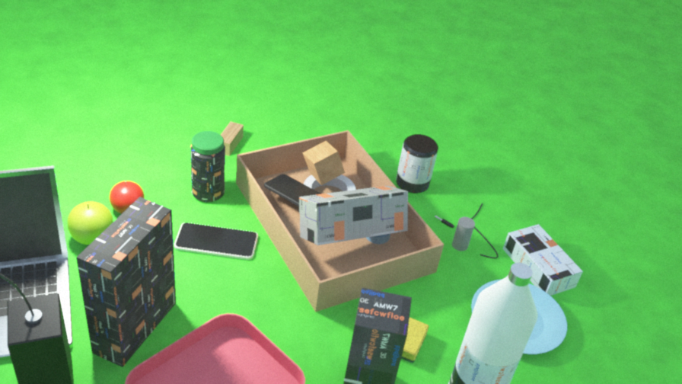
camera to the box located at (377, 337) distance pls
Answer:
Approximately 1.08 m.
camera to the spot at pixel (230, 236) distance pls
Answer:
Approximately 1.44 m.
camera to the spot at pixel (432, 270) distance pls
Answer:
Approximately 1.43 m.
